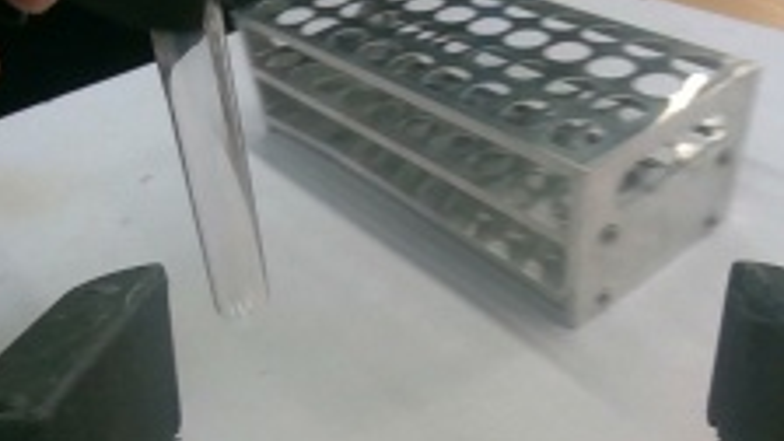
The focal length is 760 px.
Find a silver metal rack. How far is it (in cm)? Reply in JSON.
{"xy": [509, 124], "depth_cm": 28.1}
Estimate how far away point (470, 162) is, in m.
0.309
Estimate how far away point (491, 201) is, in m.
0.305
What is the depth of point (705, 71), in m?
0.288
